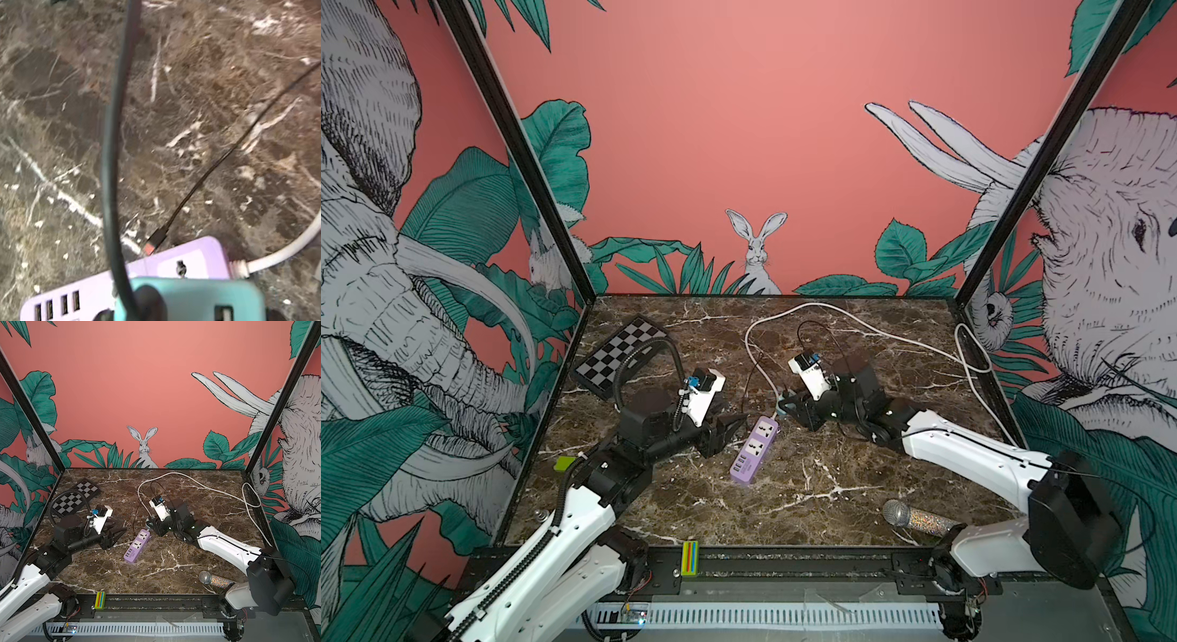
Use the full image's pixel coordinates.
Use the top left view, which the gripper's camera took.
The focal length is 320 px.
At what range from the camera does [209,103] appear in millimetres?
314

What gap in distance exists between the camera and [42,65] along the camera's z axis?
0.415m

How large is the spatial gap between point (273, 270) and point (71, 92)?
0.907 ft

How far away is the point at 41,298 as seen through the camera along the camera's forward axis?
257mm

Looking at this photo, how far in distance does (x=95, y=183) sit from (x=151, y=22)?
0.636ft

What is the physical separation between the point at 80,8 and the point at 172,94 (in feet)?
0.671

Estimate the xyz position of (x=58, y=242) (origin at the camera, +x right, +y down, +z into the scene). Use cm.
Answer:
(-9.0, 6.8, 30.7)

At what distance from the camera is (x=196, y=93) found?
1.059ft

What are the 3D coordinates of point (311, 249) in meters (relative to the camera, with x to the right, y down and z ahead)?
(0.112, 0.061, 0.235)

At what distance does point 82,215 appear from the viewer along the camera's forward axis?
1.017ft

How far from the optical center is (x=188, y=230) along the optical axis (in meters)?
0.271

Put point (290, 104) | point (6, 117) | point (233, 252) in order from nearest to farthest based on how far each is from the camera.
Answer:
point (233, 252) < point (290, 104) < point (6, 117)

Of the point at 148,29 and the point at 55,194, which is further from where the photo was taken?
the point at 148,29

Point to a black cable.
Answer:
(121, 95)

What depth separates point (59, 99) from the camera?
38.2cm

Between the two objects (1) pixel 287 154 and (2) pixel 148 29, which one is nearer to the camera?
(1) pixel 287 154

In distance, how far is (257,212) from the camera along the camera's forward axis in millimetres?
258

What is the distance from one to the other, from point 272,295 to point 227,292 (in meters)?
0.168
